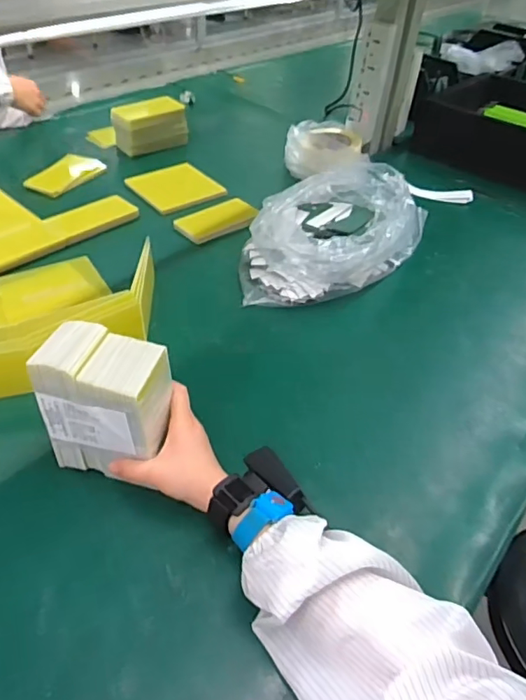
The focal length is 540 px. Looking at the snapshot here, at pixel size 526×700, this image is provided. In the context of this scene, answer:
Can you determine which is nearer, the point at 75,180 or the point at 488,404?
the point at 488,404

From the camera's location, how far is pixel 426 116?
147.6cm

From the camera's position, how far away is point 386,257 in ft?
2.769

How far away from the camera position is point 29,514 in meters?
0.506

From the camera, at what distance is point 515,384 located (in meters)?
0.689

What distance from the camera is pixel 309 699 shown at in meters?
0.400

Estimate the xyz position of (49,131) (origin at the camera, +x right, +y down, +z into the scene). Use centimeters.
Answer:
(-45.5, -46.5, 114.1)

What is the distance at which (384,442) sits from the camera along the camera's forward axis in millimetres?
607

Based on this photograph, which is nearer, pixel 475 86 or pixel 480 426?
pixel 480 426

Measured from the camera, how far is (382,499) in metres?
0.540

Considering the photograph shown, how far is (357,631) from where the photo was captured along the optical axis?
0.392 m

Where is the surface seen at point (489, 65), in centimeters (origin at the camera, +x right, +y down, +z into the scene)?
(63.0, -79.4, 149.3)

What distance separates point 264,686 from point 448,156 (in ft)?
4.618

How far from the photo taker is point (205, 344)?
0.688 m

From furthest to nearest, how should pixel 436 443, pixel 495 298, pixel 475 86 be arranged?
1. pixel 475 86
2. pixel 495 298
3. pixel 436 443

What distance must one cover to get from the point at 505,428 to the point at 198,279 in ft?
1.549

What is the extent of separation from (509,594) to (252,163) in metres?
0.901

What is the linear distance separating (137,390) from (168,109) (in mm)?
810

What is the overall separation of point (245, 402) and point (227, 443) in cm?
6.0

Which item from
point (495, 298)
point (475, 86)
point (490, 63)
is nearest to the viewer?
point (495, 298)

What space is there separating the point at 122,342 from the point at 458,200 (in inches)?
30.89

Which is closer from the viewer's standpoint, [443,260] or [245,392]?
[245,392]

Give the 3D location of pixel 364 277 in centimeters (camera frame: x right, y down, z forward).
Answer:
(15.6, -11.1, 82.3)
